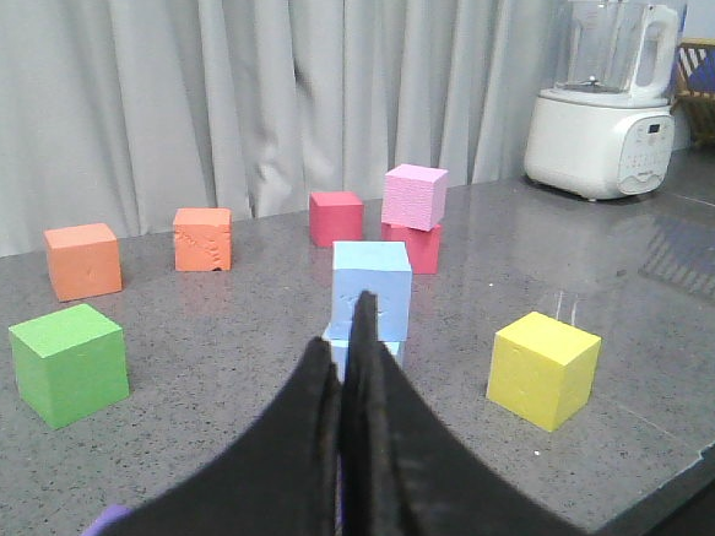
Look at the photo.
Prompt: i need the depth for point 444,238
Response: Close to 85.5 cm.

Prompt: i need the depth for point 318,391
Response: Close to 9.8 cm.

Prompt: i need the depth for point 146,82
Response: Close to 73.2 cm.

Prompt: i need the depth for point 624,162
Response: Close to 100.5 cm.

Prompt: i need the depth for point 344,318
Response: Close to 46.0 cm.

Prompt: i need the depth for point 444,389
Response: Close to 51.8 cm.

